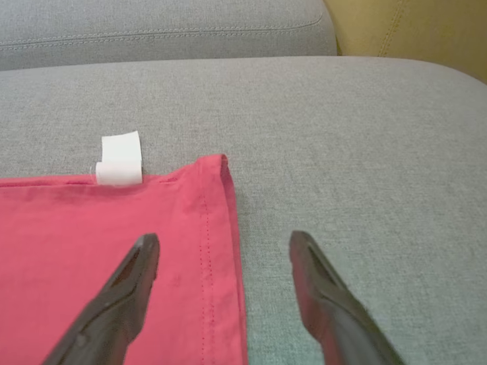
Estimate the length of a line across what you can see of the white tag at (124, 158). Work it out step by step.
True size: about 2.7 cm
Endpoints: (98, 161), (141, 157)
Size in the image = sqrt((141 - 98)^2 + (161 - 157)^2) = 43 px
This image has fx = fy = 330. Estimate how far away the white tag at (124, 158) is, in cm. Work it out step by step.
Depth = focal length * true size / size in the image = 330 * 2.7 / 43 = 20.7 cm
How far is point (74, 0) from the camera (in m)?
0.420
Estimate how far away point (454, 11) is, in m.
0.375
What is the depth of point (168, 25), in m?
0.411
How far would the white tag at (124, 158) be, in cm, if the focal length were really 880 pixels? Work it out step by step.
Depth = focal length * true size / size in the image = 880 * 2.7 / 43 = 55.3 cm
